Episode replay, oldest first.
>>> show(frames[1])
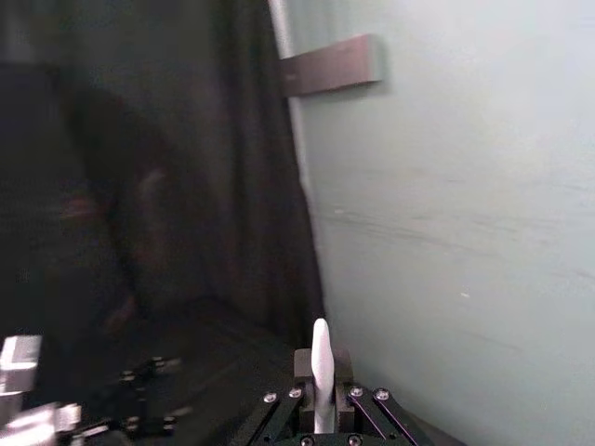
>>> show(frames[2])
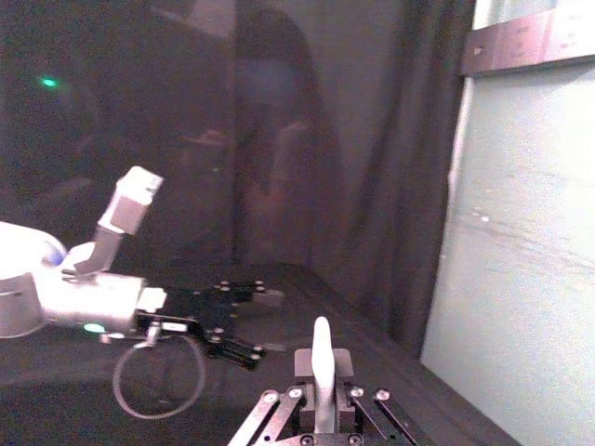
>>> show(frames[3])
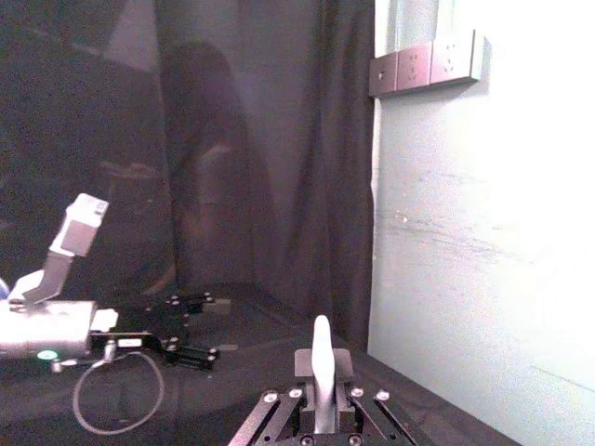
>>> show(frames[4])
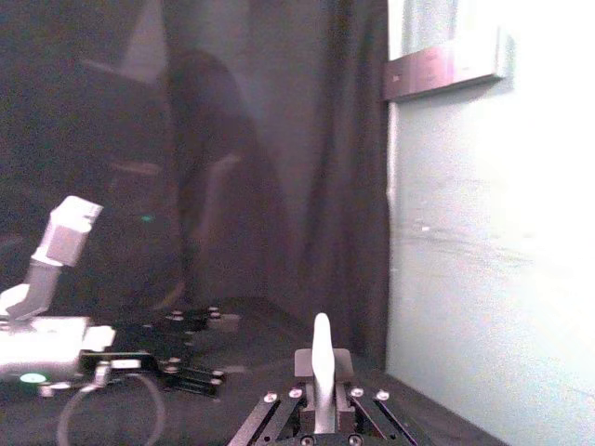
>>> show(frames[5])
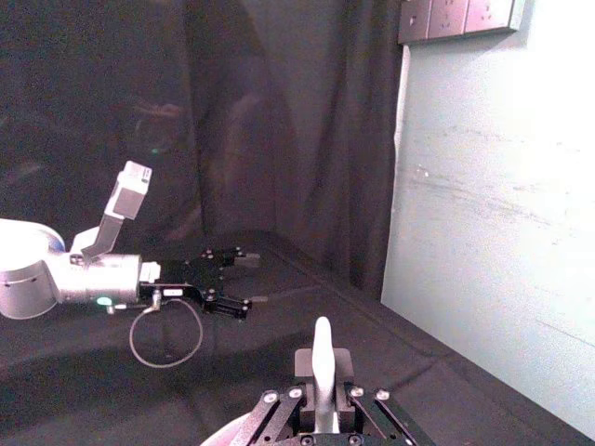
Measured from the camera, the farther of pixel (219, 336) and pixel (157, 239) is pixel (157, 239).
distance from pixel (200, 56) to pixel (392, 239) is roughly 0.664m
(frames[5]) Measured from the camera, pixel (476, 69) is 0.751m away.
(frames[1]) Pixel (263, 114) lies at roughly 0.915m from the camera.
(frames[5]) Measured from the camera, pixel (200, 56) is 0.782m away.
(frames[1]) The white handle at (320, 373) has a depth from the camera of 0.146m.
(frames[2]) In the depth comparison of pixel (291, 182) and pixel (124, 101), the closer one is pixel (124, 101).
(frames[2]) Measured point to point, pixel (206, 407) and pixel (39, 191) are 0.576m apart.
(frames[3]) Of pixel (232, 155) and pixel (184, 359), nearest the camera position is pixel (184, 359).
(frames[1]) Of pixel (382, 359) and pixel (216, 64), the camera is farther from pixel (382, 359).
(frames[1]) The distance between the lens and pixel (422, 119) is 0.705m.
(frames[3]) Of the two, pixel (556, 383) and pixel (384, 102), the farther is pixel (384, 102).
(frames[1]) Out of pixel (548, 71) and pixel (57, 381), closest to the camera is pixel (548, 71).
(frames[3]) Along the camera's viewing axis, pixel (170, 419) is 0.428m out.
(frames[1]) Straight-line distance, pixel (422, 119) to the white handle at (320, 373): 0.660m.
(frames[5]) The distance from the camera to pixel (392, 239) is 1.017m.
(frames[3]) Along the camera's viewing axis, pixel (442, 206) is 0.806m out.
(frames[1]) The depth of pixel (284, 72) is 0.882m.
